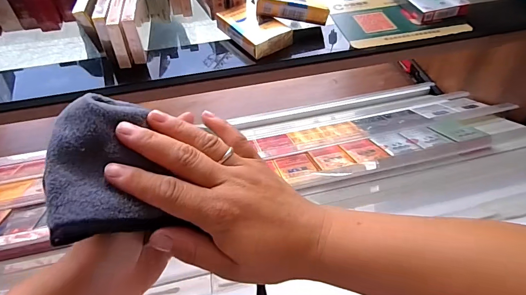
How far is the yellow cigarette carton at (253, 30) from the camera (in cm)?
40.7
